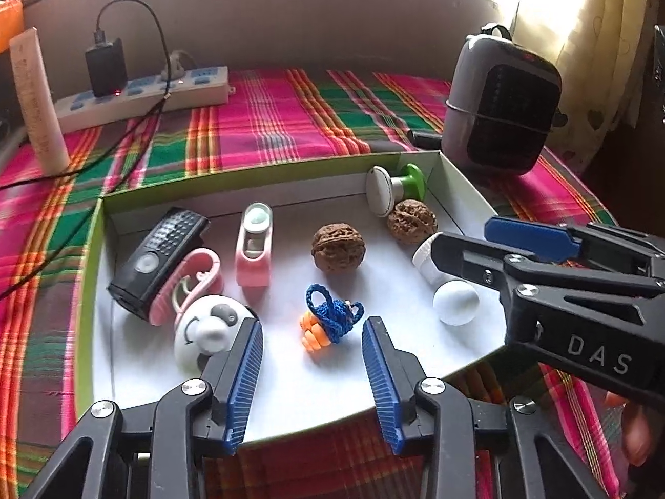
Rotate the picture 270 degrees clockwise. Does the black remote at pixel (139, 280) end up above or below the walnut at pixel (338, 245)?
below
Suppose a caption reads 'the black remote appears on the right side of the walnut'. Is the caption correct?
no
